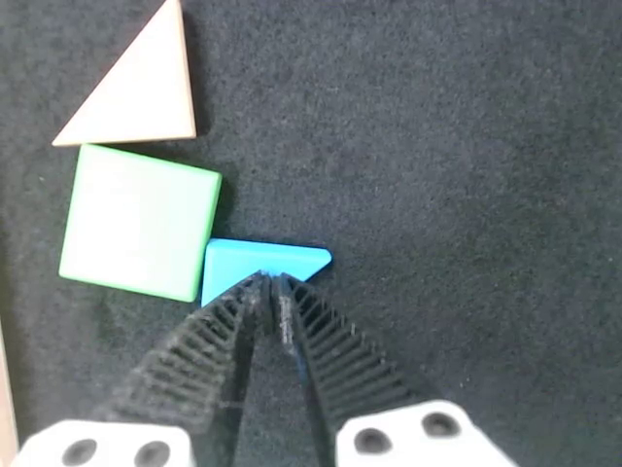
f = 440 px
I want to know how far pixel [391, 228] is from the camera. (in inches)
5.2 inches
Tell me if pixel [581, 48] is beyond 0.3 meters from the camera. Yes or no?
no
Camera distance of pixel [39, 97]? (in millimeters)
122 millimeters
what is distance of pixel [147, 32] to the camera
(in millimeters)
116 millimeters
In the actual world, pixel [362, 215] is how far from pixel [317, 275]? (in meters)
0.023 meters
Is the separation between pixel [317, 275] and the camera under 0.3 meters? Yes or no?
yes
